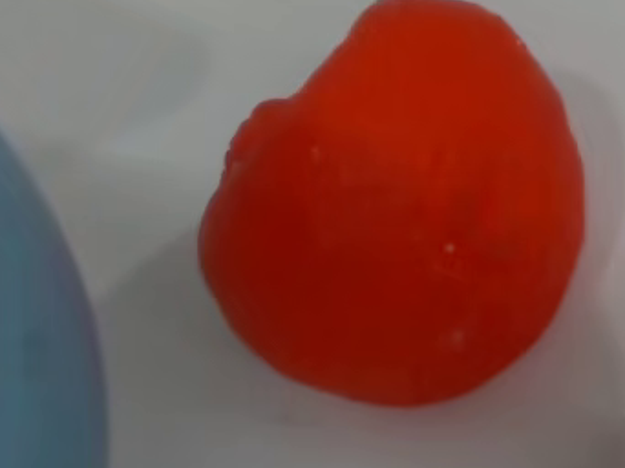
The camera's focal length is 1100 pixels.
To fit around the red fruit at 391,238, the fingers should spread 0.084 metres.
